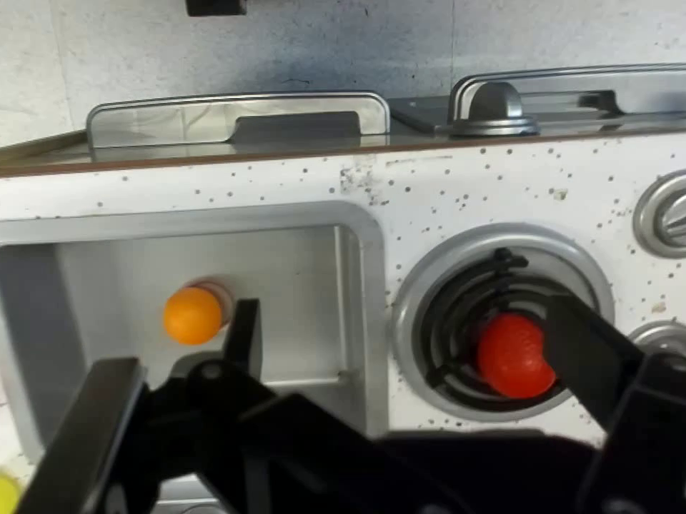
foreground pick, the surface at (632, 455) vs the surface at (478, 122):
the surface at (632, 455)
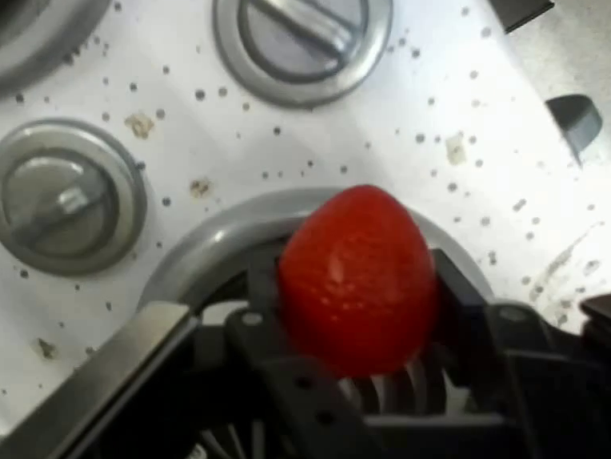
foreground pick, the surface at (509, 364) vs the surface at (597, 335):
the surface at (509, 364)
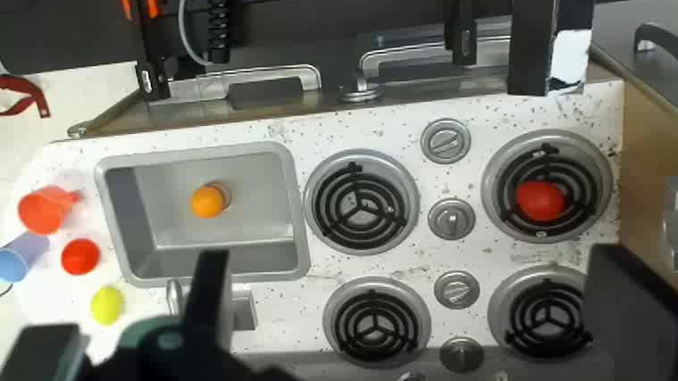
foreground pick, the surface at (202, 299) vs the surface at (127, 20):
the surface at (202, 299)
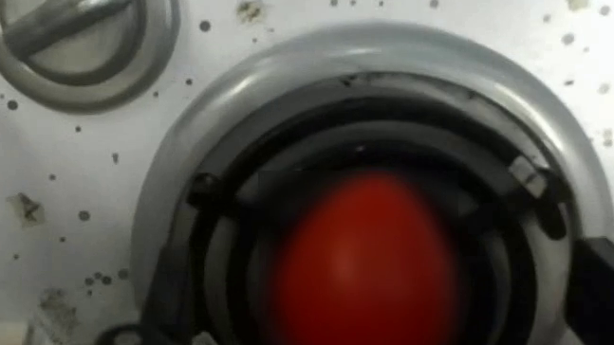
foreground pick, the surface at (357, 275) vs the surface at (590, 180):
the surface at (357, 275)
